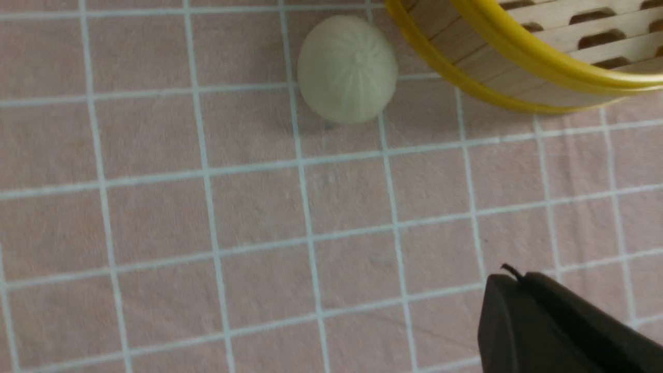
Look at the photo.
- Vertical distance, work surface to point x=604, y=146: 0.0 cm
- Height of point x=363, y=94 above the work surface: 2.6 cm
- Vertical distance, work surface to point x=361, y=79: 3.0 cm
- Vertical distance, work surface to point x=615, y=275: 0.0 cm
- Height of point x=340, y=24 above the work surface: 2.3 cm
